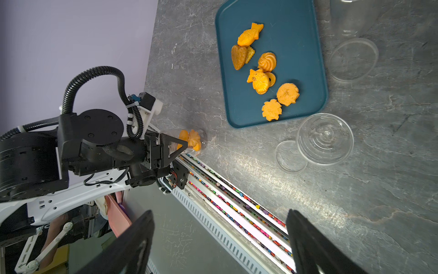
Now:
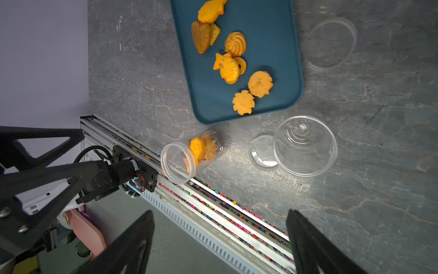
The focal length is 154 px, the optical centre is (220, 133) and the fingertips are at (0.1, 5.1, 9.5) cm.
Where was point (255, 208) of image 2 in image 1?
[278, 212]
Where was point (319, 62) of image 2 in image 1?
[343, 75]
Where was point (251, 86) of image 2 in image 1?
[279, 96]
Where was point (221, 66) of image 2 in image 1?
[254, 79]
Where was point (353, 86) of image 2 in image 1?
[377, 97]
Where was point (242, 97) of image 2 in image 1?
[270, 105]
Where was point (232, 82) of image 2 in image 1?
[263, 93]
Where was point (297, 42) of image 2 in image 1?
[321, 58]
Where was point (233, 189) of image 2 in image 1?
[258, 192]
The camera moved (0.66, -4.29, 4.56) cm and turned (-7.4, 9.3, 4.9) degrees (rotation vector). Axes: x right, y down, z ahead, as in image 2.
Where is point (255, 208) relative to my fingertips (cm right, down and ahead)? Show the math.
Match in image 1: (278, 212)
Lens distortion: small
Without the rotation = (278, 212) rotated by (7.4, -9.3, -4.9) degrees = (254, 182)
Disparity in y = 182 - 208 = -26 px
Pixels from centre = 182 - 133 = 49 px
Depth = (focal length * move down - pixels from centre * move ahead) / disparity = (154 * (-4.29) - 49 * 4.56) / (-26) = (-660.66 - 223.44) / (-26) = -884.1 / (-26) = 34.0 cm
Right of the camera: about 7.8 cm
Down from the camera: about 15.6 cm
Offset = (right, down, depth) - fingertips = (7.8, 15.6, 34.0) - (0.1, 5.1, 9.5) = (7.7, 10.5, 24.5) cm
Would the fingertips close on that exact spot? no
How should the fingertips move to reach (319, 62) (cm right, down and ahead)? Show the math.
Match in image 1: (343, 75)
Lens distortion: small
Without the rotation = (343, 75) rotated by (7.4, -9.3, -4.9) degrees = (307, 50)
Disparity in x = 307 - 319 = -12 px
Pixels from centre = 307 - 220 = 87 px
Depth = (focal length * move right - pixels from centre * move ahead) / disparity = (154 * 0.66 - 87 * 4.56) / (-12) = (101.64 - 396.72) / (-12) = -295.08 / (-12) = 24.6 cm
Right of the camera: about 15.9 cm
Down from the camera: about -10.6 cm
Offset = (right, down, depth) - fingertips = (15.9, -10.6, 24.6) - (0.1, 5.1, 9.5) = (15.8, -15.7, 15.1) cm
Would the fingertips close on that exact spot? no
